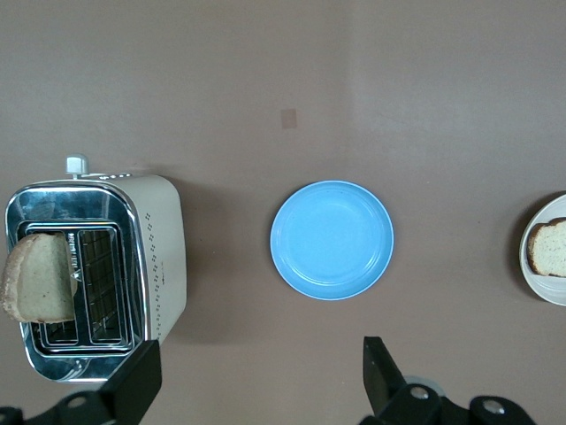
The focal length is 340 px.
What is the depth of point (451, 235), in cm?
57.4
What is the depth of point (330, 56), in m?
0.52
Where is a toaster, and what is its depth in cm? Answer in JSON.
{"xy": [159, 248], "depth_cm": 44.3}
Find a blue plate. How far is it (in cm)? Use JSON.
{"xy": [332, 239], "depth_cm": 56.6}
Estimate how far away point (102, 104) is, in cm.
53.2
